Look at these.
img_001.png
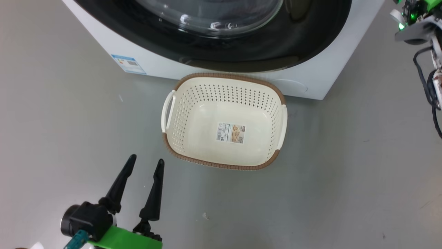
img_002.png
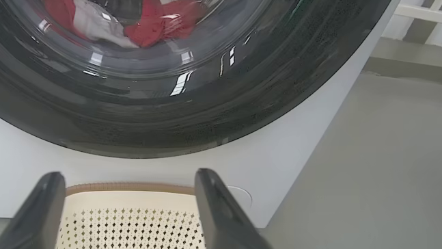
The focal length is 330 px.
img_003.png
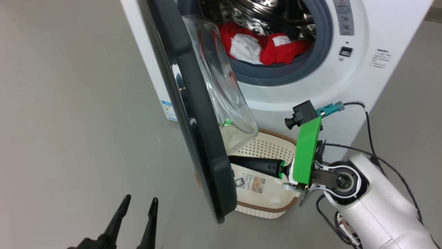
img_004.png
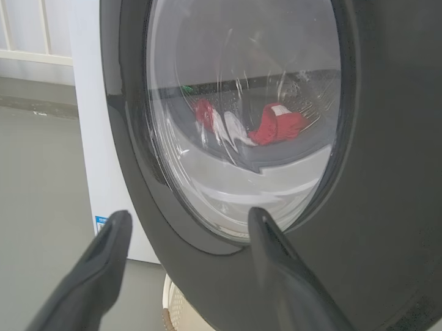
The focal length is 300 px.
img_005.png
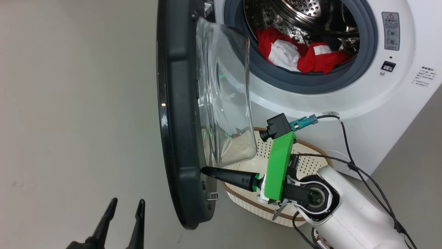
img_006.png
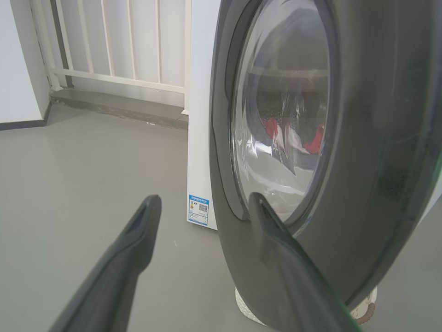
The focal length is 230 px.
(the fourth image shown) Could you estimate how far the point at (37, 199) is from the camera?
It's 69.1 cm away.
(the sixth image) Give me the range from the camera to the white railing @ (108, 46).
Close to 118.5 cm.
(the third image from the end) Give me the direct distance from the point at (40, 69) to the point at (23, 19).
Around 18.4 cm.
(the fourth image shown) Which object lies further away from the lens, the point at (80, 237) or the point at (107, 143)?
It's the point at (80, 237).
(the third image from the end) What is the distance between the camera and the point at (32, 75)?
It's 114.5 cm away.
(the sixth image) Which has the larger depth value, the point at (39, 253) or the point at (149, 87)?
Looks like the point at (149, 87).
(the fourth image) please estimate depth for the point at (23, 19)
I'd estimate 102.3 cm.
